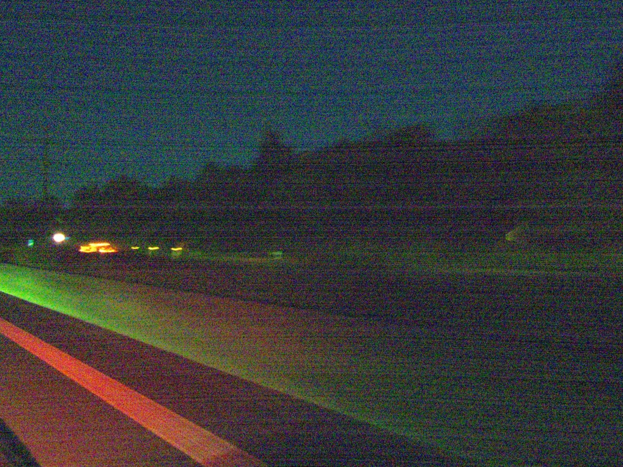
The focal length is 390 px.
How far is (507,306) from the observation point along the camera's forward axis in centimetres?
321

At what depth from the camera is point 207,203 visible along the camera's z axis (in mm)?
51696

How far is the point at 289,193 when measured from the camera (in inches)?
1462

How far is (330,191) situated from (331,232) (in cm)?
386

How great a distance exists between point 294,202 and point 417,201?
35.0 feet

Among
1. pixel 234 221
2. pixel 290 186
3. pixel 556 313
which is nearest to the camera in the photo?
pixel 556 313

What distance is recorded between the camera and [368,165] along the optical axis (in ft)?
109

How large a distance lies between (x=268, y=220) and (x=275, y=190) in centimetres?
334

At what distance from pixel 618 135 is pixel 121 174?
232 feet

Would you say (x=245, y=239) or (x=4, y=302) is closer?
(x=4, y=302)

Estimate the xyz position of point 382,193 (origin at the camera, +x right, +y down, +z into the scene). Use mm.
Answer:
(5845, -3200, 32285)

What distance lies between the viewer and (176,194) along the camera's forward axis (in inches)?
2435

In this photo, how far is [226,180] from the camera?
52415 millimetres

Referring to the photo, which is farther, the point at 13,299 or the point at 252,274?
the point at 13,299

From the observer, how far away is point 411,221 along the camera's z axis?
1166 inches

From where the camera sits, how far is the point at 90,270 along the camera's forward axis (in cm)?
834

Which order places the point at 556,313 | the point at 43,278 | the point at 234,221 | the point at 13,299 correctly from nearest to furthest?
the point at 556,313 → the point at 43,278 → the point at 13,299 → the point at 234,221

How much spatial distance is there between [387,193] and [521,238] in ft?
37.5

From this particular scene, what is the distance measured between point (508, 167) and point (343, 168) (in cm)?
1472

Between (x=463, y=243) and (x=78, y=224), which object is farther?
(x=78, y=224)

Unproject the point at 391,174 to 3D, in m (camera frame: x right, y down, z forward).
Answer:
(7.23, -5.23, 35.47)

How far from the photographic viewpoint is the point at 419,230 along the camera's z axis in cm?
2801

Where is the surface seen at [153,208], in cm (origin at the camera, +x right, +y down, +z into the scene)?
(-2647, -407, 6472)
